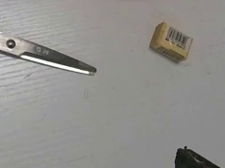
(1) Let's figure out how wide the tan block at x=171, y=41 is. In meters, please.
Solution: 0.025
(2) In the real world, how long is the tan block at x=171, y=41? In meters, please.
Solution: 0.036
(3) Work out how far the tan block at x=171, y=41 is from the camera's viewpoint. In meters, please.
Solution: 0.318
